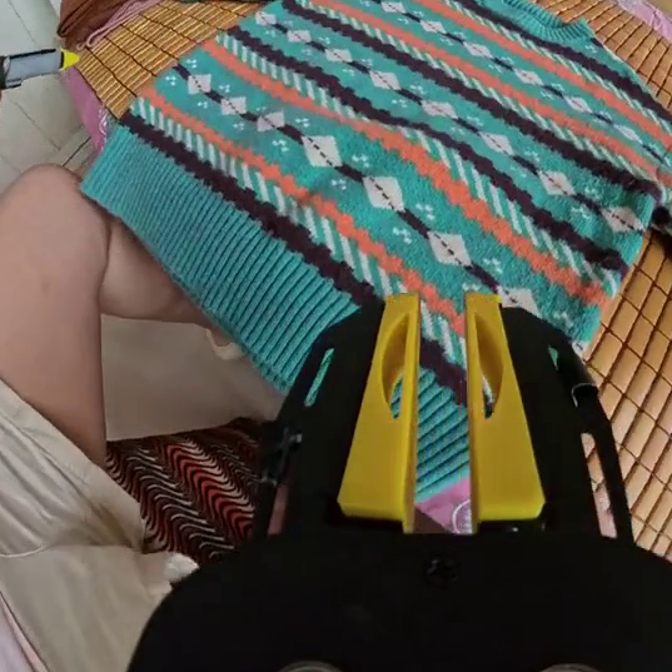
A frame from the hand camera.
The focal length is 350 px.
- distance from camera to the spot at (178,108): 42.2 centimeters.
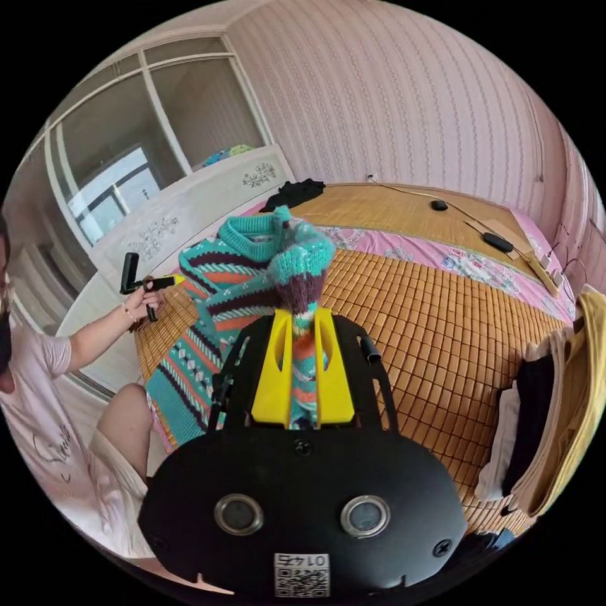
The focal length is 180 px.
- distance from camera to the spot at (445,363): 35.2 centimeters.
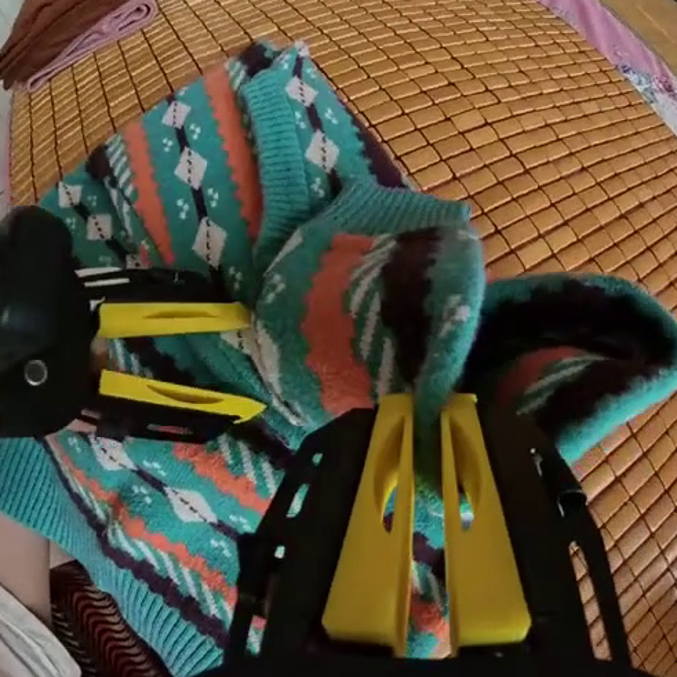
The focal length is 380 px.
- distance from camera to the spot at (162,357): 35.9 centimeters.
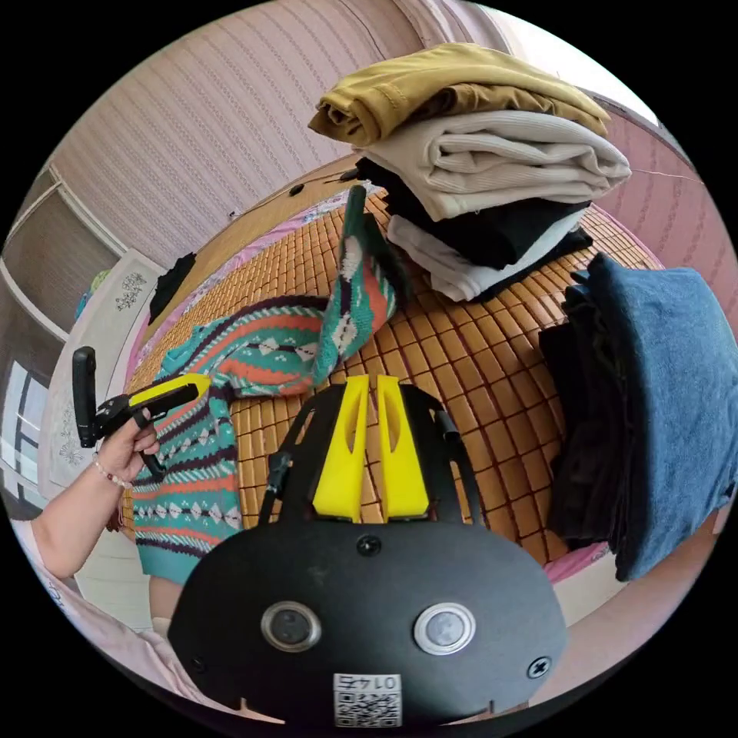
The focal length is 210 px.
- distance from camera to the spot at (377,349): 34.2 centimeters.
